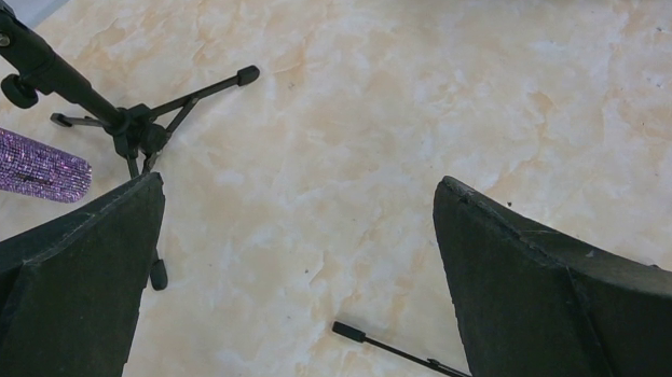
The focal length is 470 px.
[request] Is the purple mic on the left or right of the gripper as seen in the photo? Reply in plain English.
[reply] Left, judging by the image.
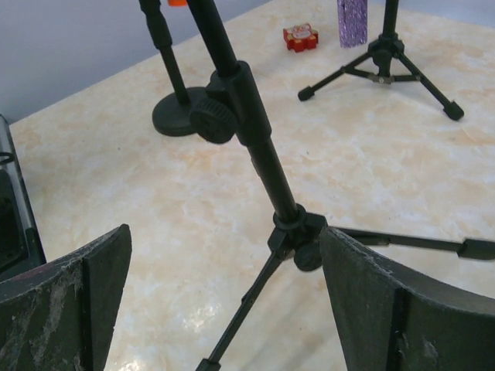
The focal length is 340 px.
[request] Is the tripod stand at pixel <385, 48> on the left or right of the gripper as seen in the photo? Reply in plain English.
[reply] Right, judging by the image.
